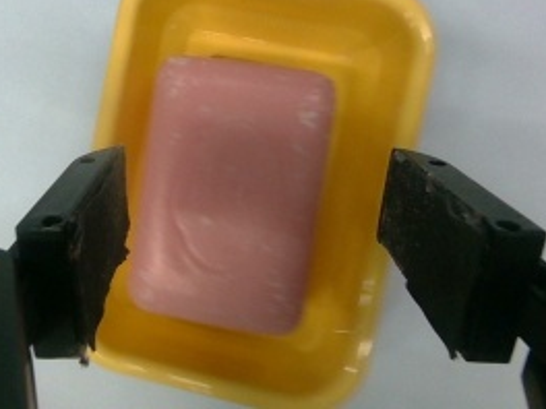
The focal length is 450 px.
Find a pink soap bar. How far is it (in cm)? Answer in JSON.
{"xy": [243, 112], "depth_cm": 12.5}
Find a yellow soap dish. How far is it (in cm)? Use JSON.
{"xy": [338, 23], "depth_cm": 14.1}
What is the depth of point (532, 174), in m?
0.16
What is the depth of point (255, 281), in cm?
12.6
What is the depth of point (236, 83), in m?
0.12
